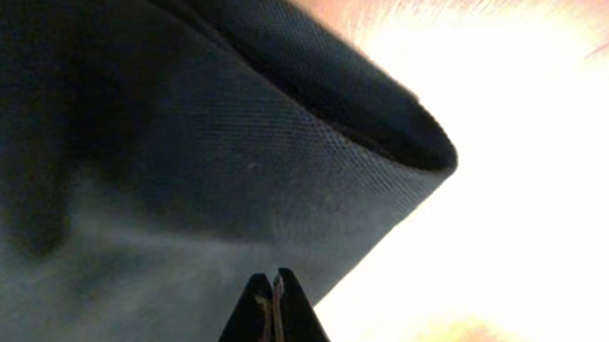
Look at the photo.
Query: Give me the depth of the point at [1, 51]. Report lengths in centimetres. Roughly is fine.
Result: It's roughly 9 centimetres from the lens.
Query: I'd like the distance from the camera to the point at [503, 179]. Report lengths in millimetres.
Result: Approximately 113 millimetres.
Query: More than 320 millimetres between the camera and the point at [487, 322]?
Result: no
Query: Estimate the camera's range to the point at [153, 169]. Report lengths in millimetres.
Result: It's roughly 104 millimetres from the lens.
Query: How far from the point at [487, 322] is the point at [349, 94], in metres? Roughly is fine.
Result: Straight line: 0.10 metres.
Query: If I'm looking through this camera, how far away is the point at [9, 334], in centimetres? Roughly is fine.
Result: Estimated at 13 centimetres.
